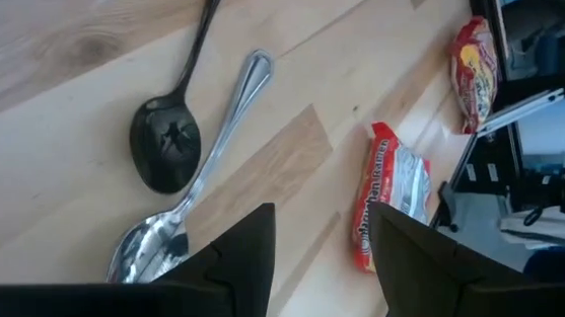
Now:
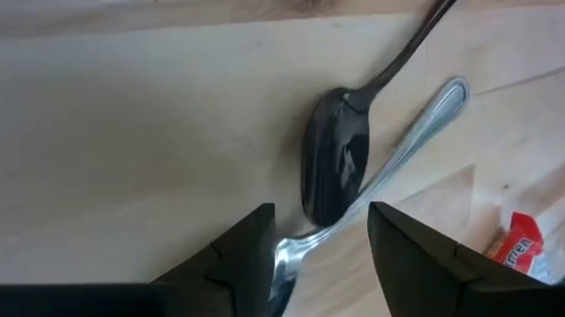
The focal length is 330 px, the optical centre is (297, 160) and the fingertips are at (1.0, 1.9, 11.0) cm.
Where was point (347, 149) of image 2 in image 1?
[167, 135]
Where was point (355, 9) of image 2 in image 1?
[136, 44]
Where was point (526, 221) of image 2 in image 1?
[381, 127]
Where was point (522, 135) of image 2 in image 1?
[347, 66]
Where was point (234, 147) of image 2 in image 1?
[87, 170]
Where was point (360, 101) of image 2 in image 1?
[168, 101]
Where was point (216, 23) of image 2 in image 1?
[30, 97]
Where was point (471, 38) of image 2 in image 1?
[252, 19]
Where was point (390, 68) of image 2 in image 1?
[187, 69]
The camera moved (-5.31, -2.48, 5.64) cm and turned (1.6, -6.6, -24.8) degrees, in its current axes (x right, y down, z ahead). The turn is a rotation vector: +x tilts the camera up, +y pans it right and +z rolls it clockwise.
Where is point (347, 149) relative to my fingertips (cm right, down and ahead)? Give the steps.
In image 1: (167, 135)
Lens distortion: small
Without the rotation = (167, 135) rotated by (-1.6, 6.6, 24.8) degrees = (228, 102)
Disparity in x = 228 - 347 = -119 px
Pixels from centre = 228 - 297 = -69 px
Depth = (focal length * move right - pixels from centre * move ahead) / disparity = (330 * (-5.31) - (-69) * 5.64) / (-119) = (-1752.3 - (-389.16)) / (-119) = -1363.14 / (-119) = 11.5 cm
Right of the camera = (x - centre x) * depth / focal length = (347 - 297) * 11.5 / 330 = 1.7 cm
Down from the camera = (y - centre y) * depth / focal length = (149 - 160) * 11.5 / 330 = -0.4 cm
From the fingertips = (right, down, depth) - fingertips = (1.7, -0.4, 11.5) - (1.0, 1.9, 11.0) = (0.7, -2.3, 0.5) cm
Between the fingers? no
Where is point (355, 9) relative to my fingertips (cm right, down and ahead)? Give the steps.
In image 1: (136, 44)
Lens distortion: small
Without the rotation = (136, 44) rotated by (-1.6, 6.6, 24.8) degrees = (238, 12)
Disparity in x = 238 - 355 = -117 px
Pixels from centre = 238 - 297 = -59 px
Depth = (focal length * move right - pixels from centre * move ahead) / disparity = (330 * (-5.31) - (-59) * 5.64) / (-117) = (-1752.3 - (-332.76)) / (-117) = -1419.54 / (-117) = 12.1 cm
Right of the camera = (x - centre x) * depth / focal length = (355 - 297) * 12.1 / 330 = 2.1 cm
Down from the camera = (y - centre y) * depth / focal length = (9 - 160) * 12.1 / 330 = -5.5 cm
From the fingertips = (right, down, depth) - fingertips = (2.1, -5.5, 12.1) - (1.0, 1.9, 11.0) = (1.1, -7.4, 1.1) cm
Between the fingers? no
